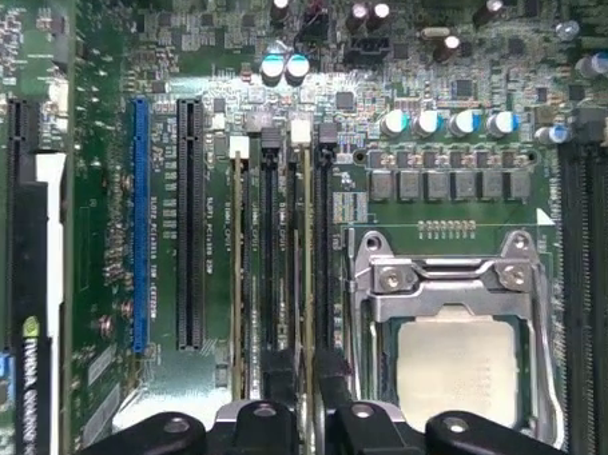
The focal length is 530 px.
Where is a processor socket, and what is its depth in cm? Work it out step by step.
Pixel: (459, 358)
Edge pixels: (349, 338), (548, 338)
Size in the image = 548 − 349 = 199 px
True size ≈ 7.4 cm
Distance from the camera = focal length × true size / size in the image = 530 × 7.4 / 199 = 19.7 cm
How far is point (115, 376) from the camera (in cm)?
16.0
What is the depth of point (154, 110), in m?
0.20
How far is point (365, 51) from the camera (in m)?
0.20
